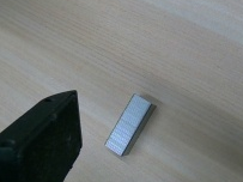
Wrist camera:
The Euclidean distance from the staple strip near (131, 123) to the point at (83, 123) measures 37 mm.
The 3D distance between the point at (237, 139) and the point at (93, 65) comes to 99 mm.
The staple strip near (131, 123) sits 147 mm from the camera.
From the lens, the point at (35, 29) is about 196 mm away.
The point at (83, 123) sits 170 mm from the camera.
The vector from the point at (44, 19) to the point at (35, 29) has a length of 10 mm.
